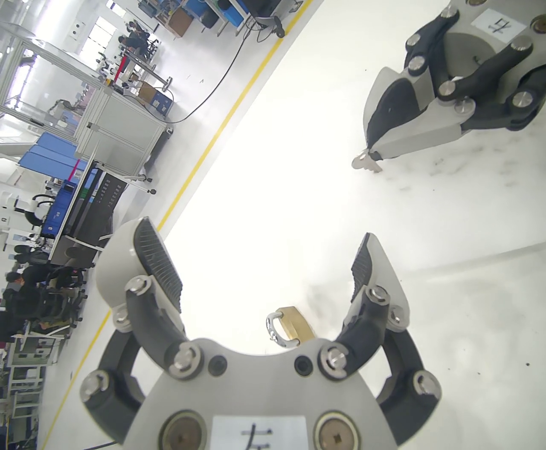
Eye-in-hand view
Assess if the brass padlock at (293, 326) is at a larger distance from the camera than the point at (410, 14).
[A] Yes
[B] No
[B] No
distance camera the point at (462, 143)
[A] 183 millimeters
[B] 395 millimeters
[A] 183 millimeters
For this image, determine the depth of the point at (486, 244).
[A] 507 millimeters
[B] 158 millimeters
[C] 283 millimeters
[B] 158 millimeters
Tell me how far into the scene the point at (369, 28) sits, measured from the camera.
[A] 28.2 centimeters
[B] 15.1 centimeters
[A] 28.2 centimeters
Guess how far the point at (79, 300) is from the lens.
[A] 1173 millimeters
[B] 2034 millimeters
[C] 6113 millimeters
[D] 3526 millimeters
[D] 3526 millimeters
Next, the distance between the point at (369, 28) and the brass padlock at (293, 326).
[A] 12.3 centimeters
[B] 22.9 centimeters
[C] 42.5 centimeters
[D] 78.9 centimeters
[C] 42.5 centimeters
